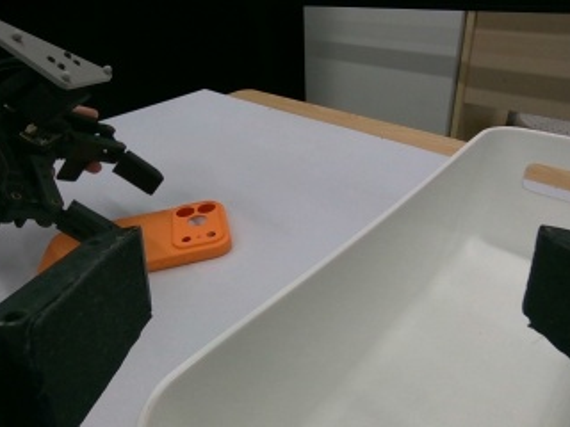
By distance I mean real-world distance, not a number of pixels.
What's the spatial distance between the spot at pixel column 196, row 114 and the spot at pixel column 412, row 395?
Best guess: 53.7 cm.

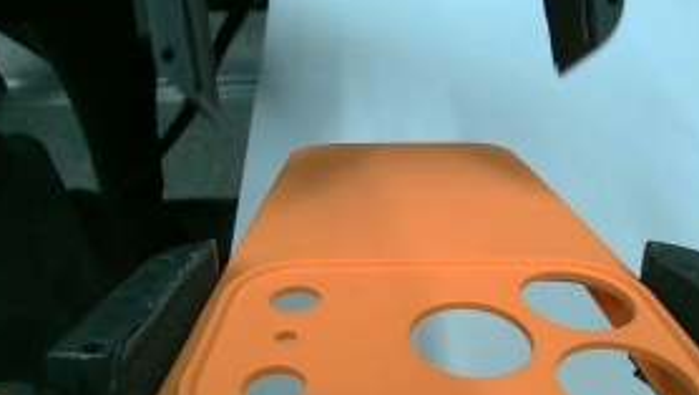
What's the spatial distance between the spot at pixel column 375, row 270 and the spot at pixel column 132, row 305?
Best guess: 3.6 cm.

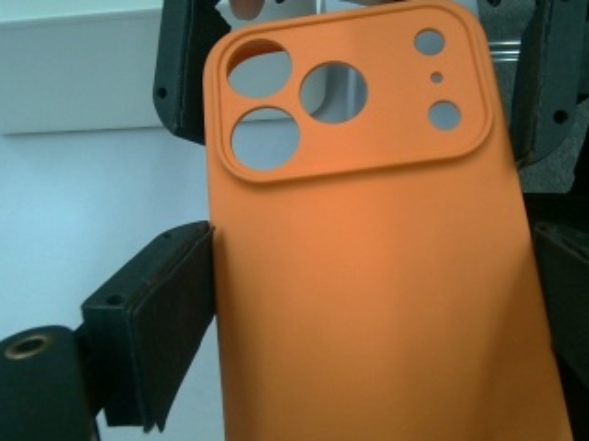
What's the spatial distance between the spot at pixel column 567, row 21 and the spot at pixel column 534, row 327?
Best guess: 6.9 cm.

